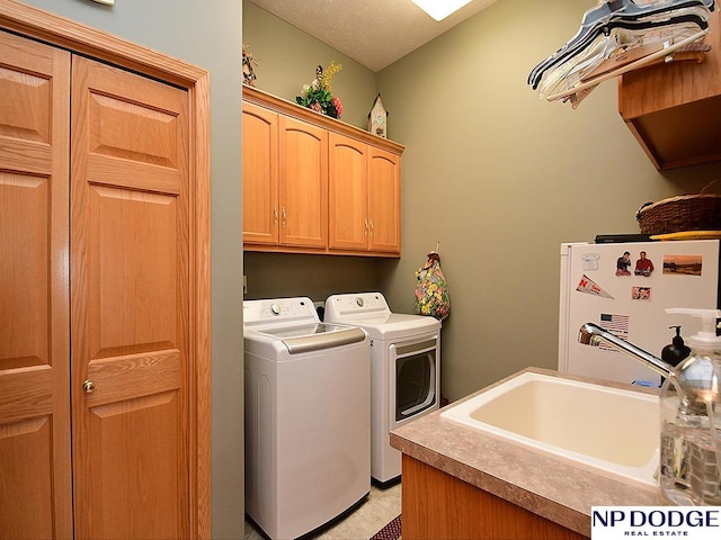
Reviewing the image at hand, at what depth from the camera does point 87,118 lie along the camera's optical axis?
49.4 inches

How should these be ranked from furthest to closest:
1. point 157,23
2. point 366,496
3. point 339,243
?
1. point 339,243
2. point 366,496
3. point 157,23

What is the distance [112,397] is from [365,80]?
9.84 feet

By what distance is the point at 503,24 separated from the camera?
2381 mm

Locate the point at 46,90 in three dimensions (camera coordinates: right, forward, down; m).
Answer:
(-1.05, 1.18, -0.60)

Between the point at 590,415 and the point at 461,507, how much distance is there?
2.18ft

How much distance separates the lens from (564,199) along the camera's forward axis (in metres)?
2.16

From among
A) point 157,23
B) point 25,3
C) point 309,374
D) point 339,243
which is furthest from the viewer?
point 339,243

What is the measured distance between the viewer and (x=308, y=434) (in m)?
1.74

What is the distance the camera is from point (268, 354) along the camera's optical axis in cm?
170

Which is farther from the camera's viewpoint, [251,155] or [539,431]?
[251,155]

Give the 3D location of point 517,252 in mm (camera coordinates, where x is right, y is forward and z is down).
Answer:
(1046, 2354, -116)

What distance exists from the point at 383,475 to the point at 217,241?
1688 mm

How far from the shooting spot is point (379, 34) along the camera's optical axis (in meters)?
2.71

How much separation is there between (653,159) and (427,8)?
155 centimetres

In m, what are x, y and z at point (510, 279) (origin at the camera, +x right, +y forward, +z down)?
(1.01, 2.38, 0.06)

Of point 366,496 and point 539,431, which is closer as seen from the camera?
point 539,431

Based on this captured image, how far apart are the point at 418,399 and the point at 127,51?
244 centimetres

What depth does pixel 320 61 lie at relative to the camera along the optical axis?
2.81 metres

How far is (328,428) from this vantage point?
1.81 meters

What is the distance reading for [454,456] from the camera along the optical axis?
0.70 metres

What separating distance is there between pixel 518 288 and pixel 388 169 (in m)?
1.38

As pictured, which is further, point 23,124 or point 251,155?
point 251,155
